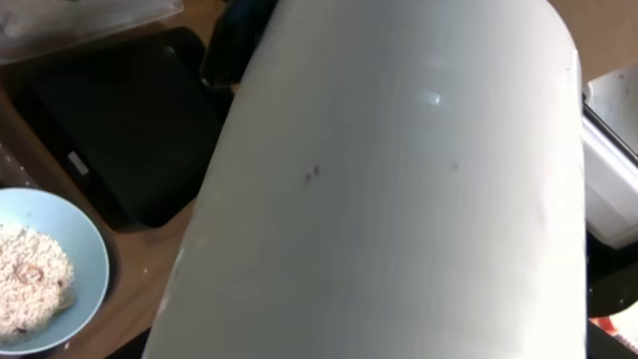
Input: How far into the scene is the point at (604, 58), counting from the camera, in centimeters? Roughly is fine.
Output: 75 cm.
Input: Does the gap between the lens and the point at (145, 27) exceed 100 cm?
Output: No.
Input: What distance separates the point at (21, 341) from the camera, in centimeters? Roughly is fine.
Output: 35 cm.
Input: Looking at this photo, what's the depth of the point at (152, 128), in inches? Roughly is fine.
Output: 22 in.
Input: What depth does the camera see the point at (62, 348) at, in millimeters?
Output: 389 mm.
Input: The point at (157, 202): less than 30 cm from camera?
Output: No.
